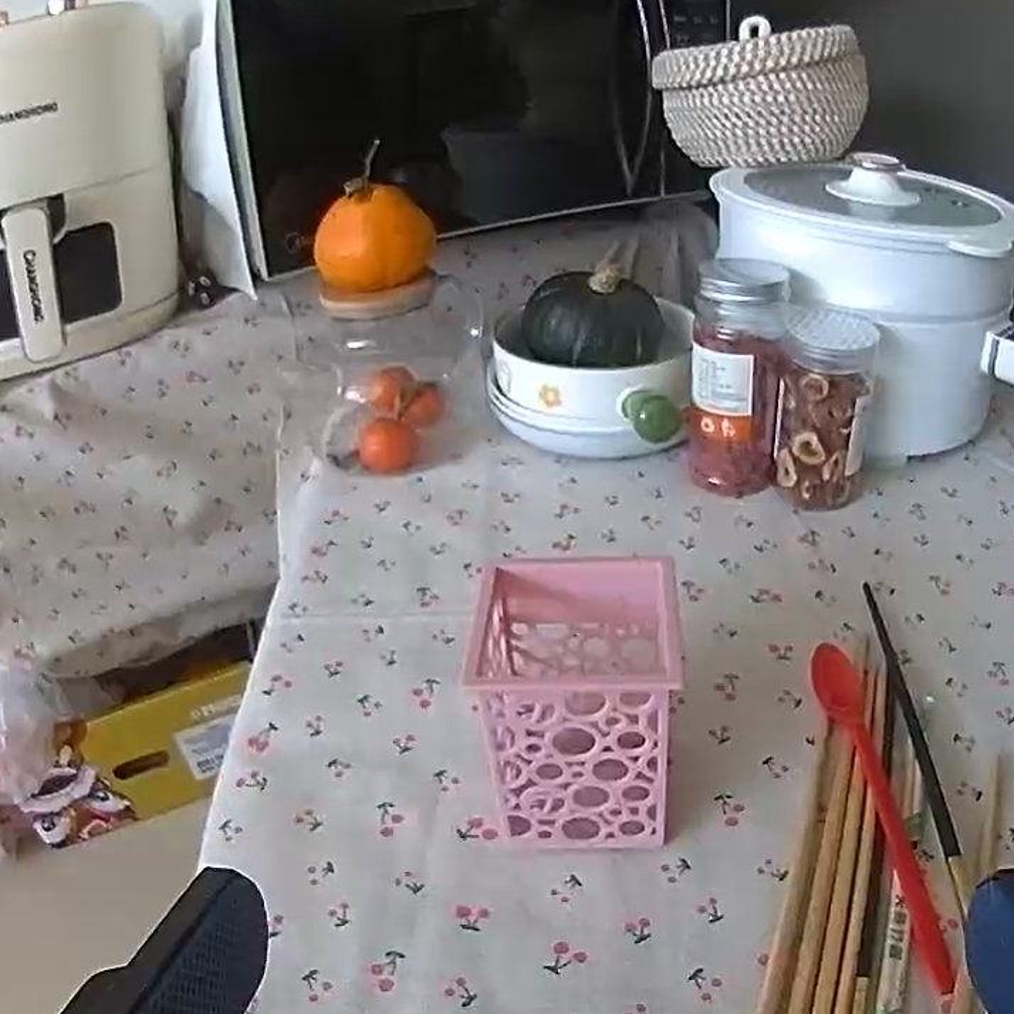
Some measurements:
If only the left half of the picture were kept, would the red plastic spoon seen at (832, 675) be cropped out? yes
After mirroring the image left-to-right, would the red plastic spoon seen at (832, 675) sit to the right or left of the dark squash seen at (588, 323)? left
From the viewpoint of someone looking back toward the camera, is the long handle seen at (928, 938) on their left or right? left
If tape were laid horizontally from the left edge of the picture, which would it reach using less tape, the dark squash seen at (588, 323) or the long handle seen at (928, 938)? the dark squash
